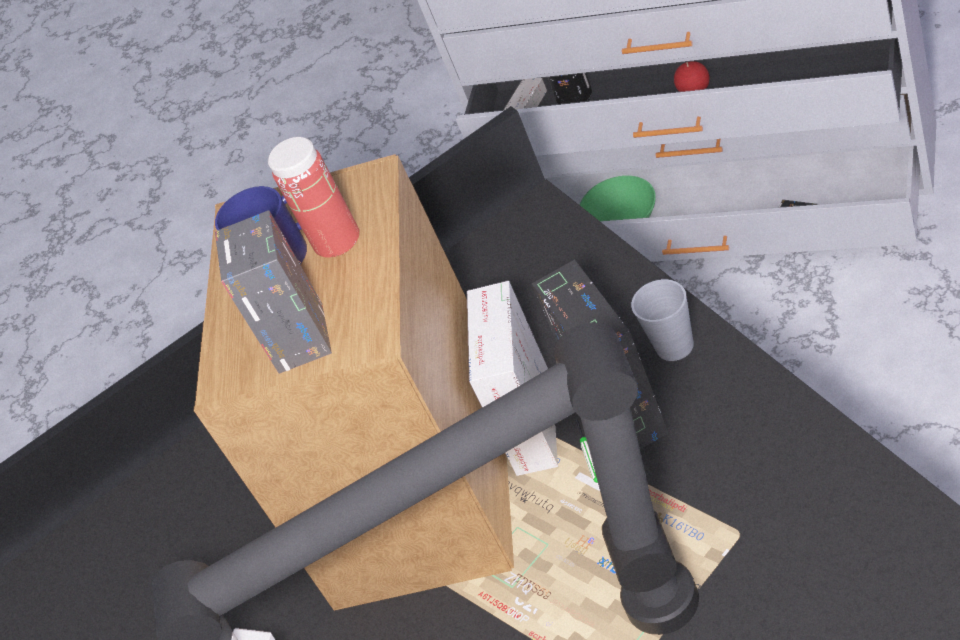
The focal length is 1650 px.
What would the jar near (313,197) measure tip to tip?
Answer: 0.16 meters.
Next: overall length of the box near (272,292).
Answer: 0.18 meters.
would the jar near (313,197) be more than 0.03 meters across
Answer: Yes.
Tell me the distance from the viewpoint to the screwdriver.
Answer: 2.22 meters.
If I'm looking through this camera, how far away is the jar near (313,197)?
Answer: 1.92 meters.
